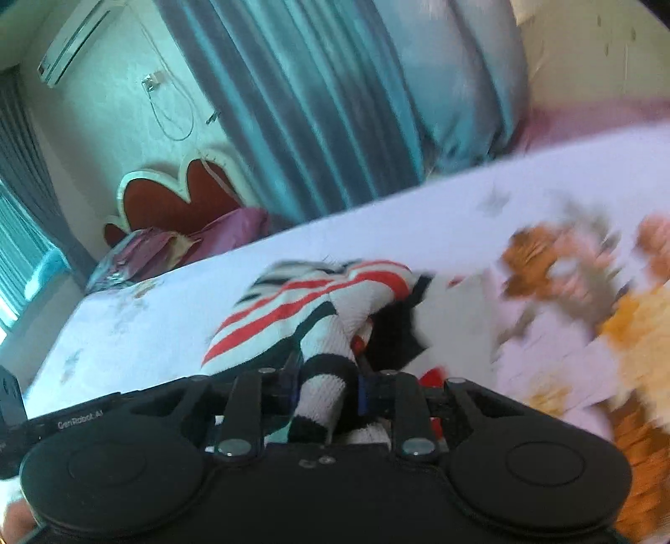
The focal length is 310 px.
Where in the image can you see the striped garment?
[323,301]

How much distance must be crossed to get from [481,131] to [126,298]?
52.69 inches

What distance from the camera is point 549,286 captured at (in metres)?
0.221

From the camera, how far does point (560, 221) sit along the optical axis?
261mm

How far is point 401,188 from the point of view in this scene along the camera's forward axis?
1.373 metres

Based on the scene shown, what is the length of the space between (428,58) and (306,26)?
522 mm

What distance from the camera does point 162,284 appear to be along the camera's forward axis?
0.620 meters

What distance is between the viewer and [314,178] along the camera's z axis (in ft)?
4.662

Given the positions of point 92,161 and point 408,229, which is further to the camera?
point 92,161

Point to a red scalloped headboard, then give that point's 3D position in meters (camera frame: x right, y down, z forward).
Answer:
[176, 201], at (-0.882, -0.485, 1.624)

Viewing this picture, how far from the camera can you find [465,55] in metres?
0.850

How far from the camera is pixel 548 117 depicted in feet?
3.101

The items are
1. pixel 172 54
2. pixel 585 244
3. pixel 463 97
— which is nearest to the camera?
pixel 585 244

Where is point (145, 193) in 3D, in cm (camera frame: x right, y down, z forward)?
(-111.3, -55.8, 161.8)

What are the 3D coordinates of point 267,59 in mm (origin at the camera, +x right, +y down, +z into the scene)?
(-262, -997, 1093)

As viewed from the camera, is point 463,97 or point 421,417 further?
point 463,97

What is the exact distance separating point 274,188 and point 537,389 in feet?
4.927

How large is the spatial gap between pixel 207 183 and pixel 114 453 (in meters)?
1.717

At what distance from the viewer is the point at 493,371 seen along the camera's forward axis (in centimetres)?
19.8
